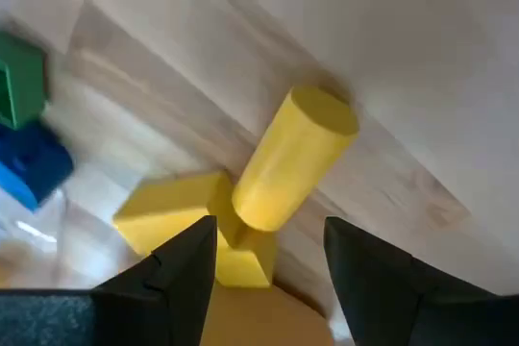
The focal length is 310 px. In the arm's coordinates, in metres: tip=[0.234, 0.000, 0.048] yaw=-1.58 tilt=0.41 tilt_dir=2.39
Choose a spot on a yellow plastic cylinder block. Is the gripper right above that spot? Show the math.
Yellow plastic cylinder block: at (294, 158)
Going straight down, the gripper lands at: (283, 193)
Offset right in the image: about 0.003 m
Offset up in the image: about 0.017 m
Image right, in the arm's axes = (cos(yaw), sin(yaw)) = (cos(-1.58), sin(-1.58)) = (-0.009, -1.000)
Image up, in the arm's axes = (-sin(yaw), cos(yaw)) = (1.000, -0.009)
Move = offset right * image right + offset up * image up = 0.003 * (-0.009, -1.000) + 0.017 * (1.000, -0.009) = (0.017, -0.003) m
New position = tip + move = (0.234, 0.000) + (0.017, -0.003) = (0.251, -0.003) m
Distance to move = sqrt(0.017^2 + (-0.003)^2) = 0.017 m
Lined up (within 0.02 m)? 0.017 < 0.02, so yes
